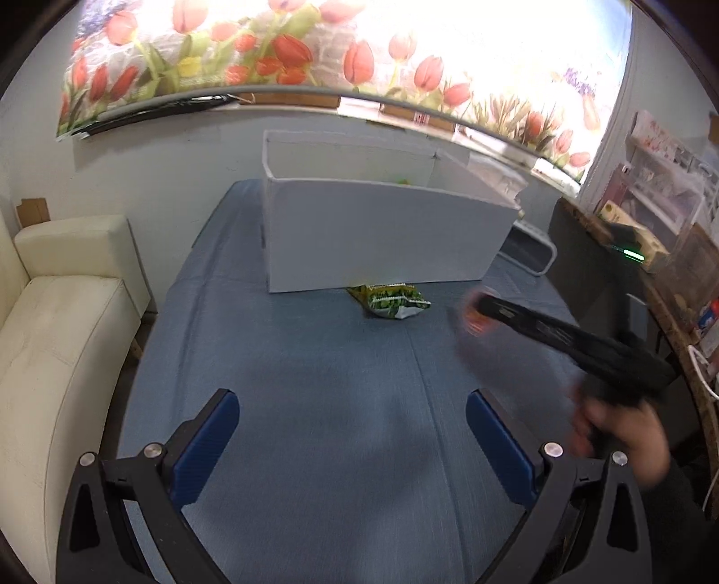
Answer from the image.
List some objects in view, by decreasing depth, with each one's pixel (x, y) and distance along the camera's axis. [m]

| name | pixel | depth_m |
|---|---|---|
| brown cardboard box | [420, 118] | 0.622 |
| brown cardboard box | [325, 101] | 0.487 |
| green snack bag | [401, 301] | 0.261 |
| white box | [340, 210] | 0.221 |

